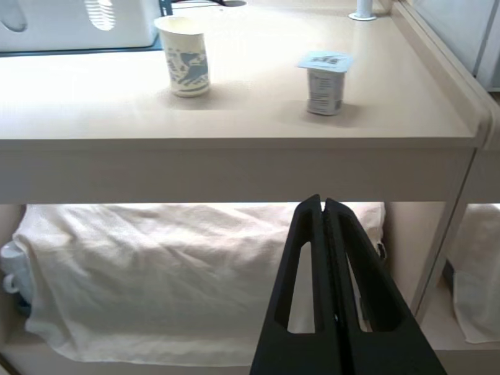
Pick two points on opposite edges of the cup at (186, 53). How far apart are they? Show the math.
Actual span ≈ 5.1 cm
Edges: (167, 59), (205, 49)
Span in the image = √((205 − 167)² + (59 − 49)²) = 39 px
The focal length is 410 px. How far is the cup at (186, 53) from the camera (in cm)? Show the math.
Distance from the camera = focal length × actual span ÷ span in the image = 410 × 5.1 ÷ 39 = 53.6 cm
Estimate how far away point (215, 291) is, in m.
0.80
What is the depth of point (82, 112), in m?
0.52
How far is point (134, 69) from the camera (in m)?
0.62
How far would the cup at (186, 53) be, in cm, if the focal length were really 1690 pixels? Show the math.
Distance from the camera = focal length × actual span ÷ span in the image = 1690 × 5.1 ÷ 39 = 221.0 cm
